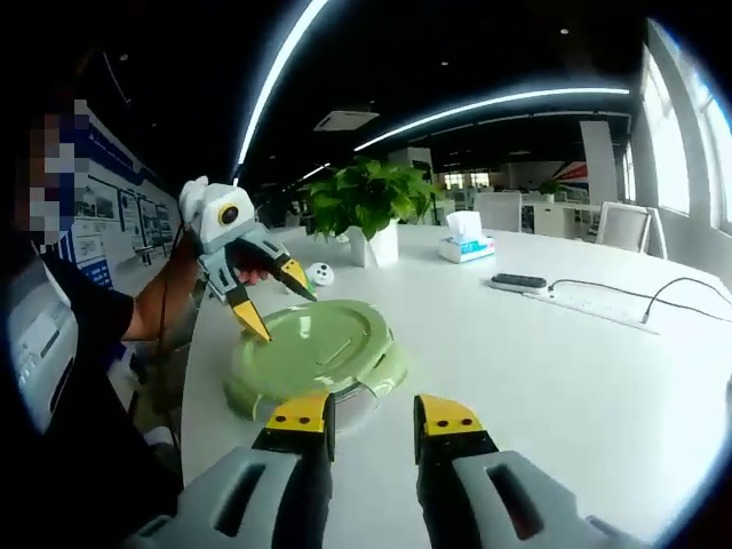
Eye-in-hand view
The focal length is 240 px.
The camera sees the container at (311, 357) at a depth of 20.9 cm.
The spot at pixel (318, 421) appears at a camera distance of 7.6 cm.
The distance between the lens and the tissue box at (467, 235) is 64.0 cm.
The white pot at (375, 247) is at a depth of 67.7 cm.
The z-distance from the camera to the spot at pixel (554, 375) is 20.4 cm.
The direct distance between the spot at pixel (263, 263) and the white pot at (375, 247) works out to 42.8 cm.
